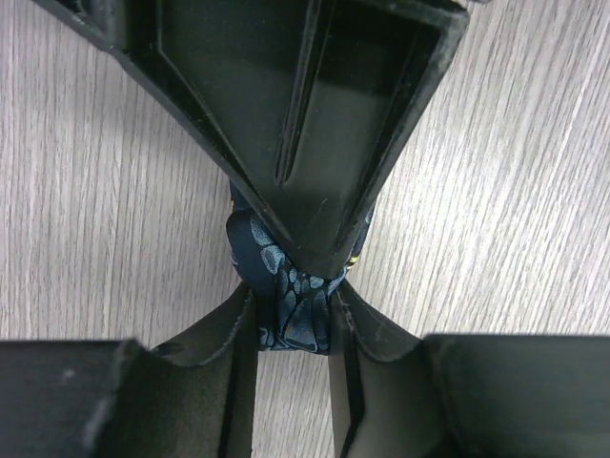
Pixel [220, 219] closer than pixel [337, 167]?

no

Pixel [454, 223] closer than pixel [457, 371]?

no

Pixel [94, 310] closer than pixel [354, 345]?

no

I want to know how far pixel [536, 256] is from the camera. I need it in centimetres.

Roughly 14.8 cm.

